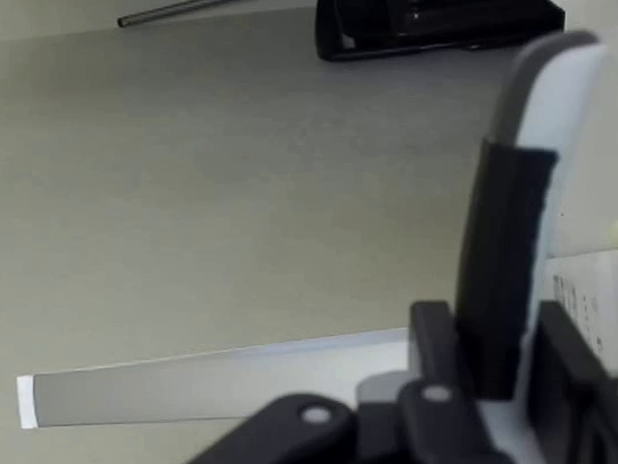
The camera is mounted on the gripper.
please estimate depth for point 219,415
about 46.4cm
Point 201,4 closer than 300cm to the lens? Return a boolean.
true
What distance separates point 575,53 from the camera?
about 13.8cm
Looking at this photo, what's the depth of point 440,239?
about 106.5cm
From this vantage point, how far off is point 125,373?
about 51.3cm
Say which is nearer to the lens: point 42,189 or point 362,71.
point 42,189
